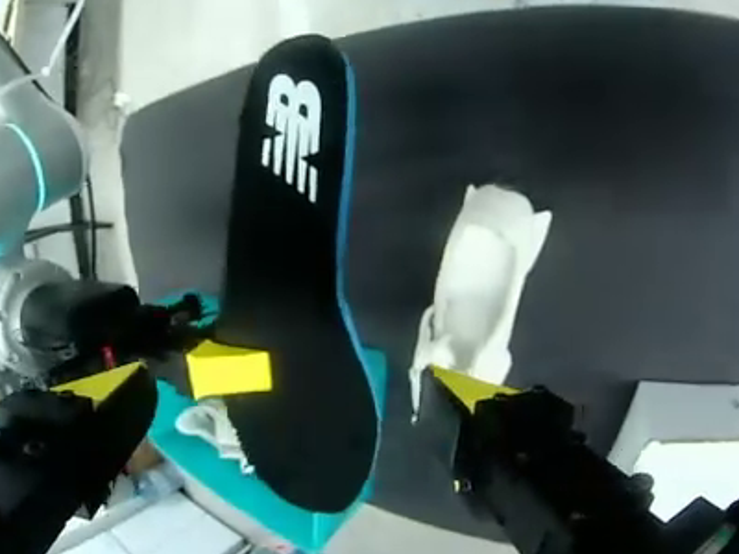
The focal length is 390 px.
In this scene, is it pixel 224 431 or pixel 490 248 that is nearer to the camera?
pixel 490 248

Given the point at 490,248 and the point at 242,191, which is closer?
the point at 242,191

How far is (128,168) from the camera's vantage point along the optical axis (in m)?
0.693

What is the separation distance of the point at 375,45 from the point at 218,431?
0.600 meters

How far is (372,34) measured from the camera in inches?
15.36

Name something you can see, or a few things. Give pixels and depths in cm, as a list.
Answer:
- insole [296,307]: 17.2 cm

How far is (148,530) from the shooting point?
91.17 inches

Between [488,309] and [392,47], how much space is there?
0.297 m

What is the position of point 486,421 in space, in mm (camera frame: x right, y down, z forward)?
(27, 33, 81)

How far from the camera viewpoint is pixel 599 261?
13.83 inches

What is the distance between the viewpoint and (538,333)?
0.402 metres

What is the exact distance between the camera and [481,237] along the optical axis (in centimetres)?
31.5

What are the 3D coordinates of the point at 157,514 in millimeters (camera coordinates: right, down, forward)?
(-1626, 2114, 2516)

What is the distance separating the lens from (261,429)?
200 mm

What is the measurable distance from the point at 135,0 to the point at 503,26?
8.017 feet

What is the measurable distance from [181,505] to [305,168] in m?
3.601

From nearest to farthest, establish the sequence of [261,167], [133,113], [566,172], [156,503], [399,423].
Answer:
1. [261,167]
2. [566,172]
3. [399,423]
4. [133,113]
5. [156,503]

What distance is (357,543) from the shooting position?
1.889 meters
